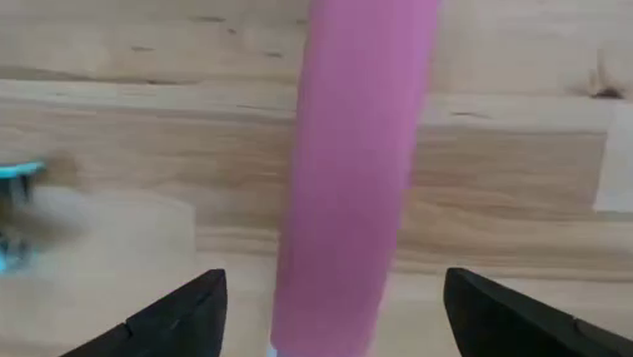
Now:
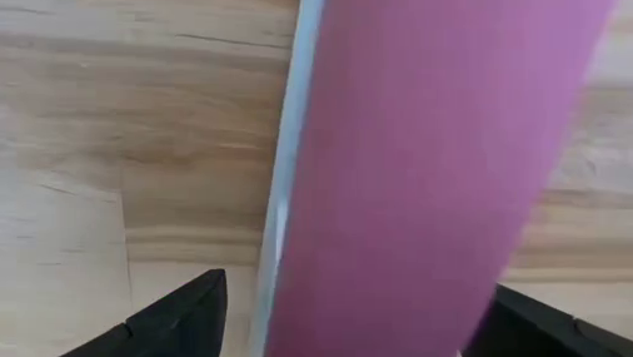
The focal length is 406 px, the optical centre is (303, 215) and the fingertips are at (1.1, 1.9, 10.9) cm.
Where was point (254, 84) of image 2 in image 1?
[281, 135]
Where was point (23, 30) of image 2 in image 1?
[142, 105]
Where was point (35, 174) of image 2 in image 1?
[142, 192]
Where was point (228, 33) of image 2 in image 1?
[264, 103]
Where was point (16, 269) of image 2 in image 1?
[124, 255]
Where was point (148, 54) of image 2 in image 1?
[217, 118]
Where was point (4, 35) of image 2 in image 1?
[132, 109]
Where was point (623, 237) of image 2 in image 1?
[566, 244]
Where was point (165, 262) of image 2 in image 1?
[221, 252]
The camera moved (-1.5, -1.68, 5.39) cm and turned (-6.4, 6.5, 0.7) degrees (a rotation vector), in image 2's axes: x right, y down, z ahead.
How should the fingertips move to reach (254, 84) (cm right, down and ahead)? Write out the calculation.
Same point in image 1: (281, 135)
Lens distortion: small
Corrected for the turn = (281, 135) rotated by (6.4, -6.5, -0.7) degrees = (232, 86)
Disparity in x = 232 − 254 = -22 px
Pixels from centre = 232 − 303 = -71 px
Depth = (focal length × move right − pixels from centre × move ahead) / disparity = (406 × (-1.5) − (-71) × 5.39) / (-22) = (-609 − (-382.69)) / (-22) = -226.31 / (-22) = 10.3 cm
Right of the camera = (x − centre x) × depth / focal length = (254 − 303) × 10.3 / 406 = -1.2 cm
Down from the camera = (y − centre y) × depth / focal length = (84 − 215) × 10.3 / 406 = -3.3 cm
From the fingertips = (right, down, depth) − fingertips = (-1.2, -3.3, 10.3) − (1.1, 1.9, 10.9) = (-2.3, -5.2, -0.6) cm
Between the fingers? no
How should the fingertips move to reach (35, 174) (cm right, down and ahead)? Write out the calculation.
Same point in image 1: (142, 192)
Lens distortion: small
Corrected for the turn = (142, 192) rotated by (6.4, -6.5, -0.7) degrees = (83, 146)
Disparity in x = 83 − 35 = 48 px
Pixels from centre = 83 − 303 = -220 px
Depth = (focal length × move right − pixels from centre × move ahead) / disparity = (406 × (-1.5) − (-220) × 5.39) / 48 = (-609 − (-1185.8)) / 48 = 576.8 / 48 = 12.0 cm
Right of the camera = (x − centre x) × depth / focal length = (35 − 303) × 12.0 / 406 = -7.9 cm
Down from the camera = (y − centre y) × depth / focal length = (174 − 215) × 12.0 / 406 = -1.2 cm
From the fingertips = (right, down, depth) − fingertips = (-7.9, -1.2, 12.0) − (1.1, 1.9, 10.9) = (-9.0, -3.1, 1.1) cm
Between the fingers? no
